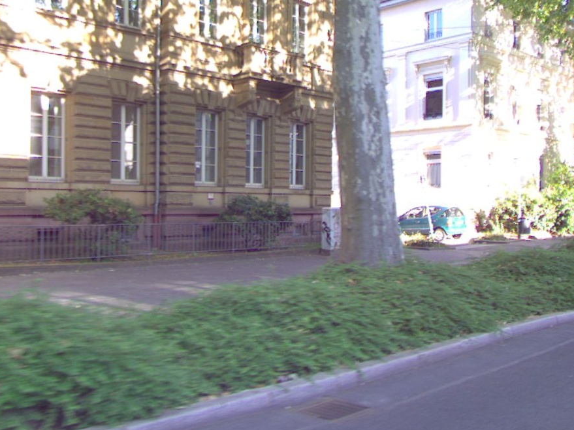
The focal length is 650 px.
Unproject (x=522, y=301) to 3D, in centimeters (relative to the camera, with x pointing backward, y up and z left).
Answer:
(-920, -110, -307)

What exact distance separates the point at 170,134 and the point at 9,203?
16.9 feet

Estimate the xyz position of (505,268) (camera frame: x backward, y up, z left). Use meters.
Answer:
(-10.93, -0.81, -3.41)

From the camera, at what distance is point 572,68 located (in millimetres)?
43773

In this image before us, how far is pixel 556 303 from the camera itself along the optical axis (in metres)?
9.93

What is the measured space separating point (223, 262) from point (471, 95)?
22.7m

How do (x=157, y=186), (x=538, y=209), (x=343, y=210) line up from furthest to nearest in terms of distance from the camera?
1. (x=538, y=209)
2. (x=157, y=186)
3. (x=343, y=210)

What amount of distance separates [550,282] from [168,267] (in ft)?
23.9

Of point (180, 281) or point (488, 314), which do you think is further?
point (180, 281)

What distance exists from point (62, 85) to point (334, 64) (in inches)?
386

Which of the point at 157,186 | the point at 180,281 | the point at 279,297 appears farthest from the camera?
the point at 157,186

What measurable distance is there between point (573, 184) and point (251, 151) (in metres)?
20.3

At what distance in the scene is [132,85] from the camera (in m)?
18.0

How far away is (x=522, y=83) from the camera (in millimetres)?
38600

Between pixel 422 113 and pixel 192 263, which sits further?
pixel 422 113

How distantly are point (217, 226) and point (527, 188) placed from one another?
18.1 meters

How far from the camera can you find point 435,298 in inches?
311

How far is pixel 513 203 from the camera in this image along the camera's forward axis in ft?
105

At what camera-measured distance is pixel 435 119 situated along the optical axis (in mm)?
35213

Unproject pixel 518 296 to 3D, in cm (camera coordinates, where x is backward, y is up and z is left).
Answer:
(-918, -104, -301)

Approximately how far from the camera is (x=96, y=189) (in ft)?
56.5

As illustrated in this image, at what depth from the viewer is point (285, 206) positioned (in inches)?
741

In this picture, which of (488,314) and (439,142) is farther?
(439,142)
